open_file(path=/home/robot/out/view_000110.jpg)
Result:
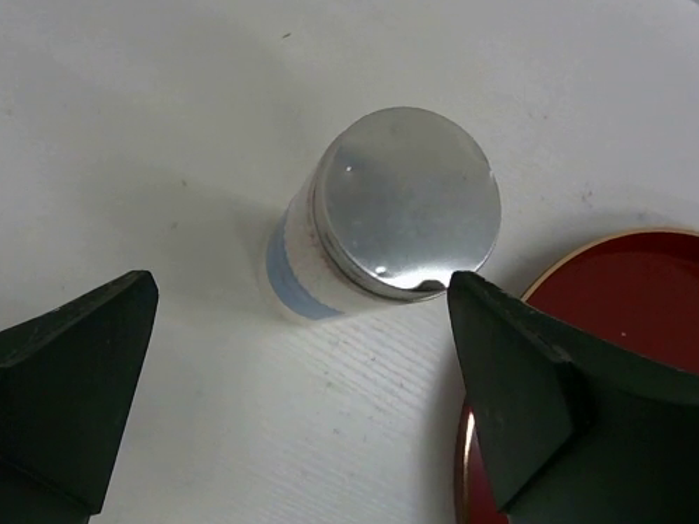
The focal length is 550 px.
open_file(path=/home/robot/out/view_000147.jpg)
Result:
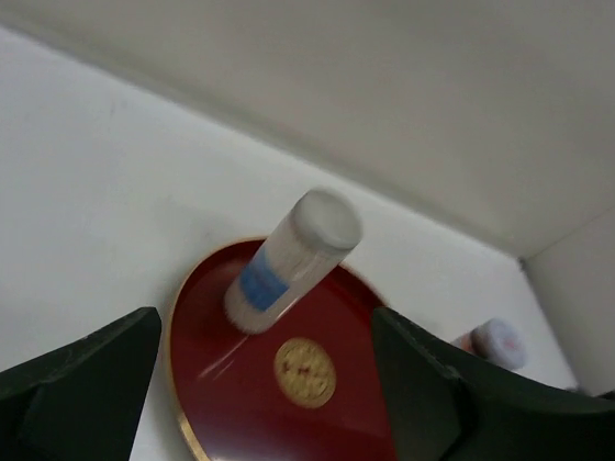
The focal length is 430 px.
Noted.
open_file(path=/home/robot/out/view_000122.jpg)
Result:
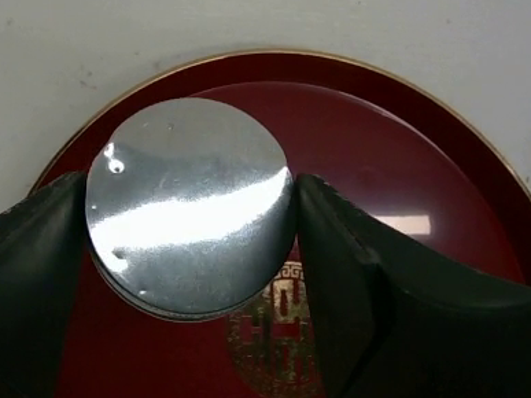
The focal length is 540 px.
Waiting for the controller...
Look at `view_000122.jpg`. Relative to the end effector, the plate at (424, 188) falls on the right.
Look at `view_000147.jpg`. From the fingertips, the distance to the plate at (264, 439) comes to 247 millimetres.
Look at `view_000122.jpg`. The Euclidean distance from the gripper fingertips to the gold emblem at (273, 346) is 166 millimetres.
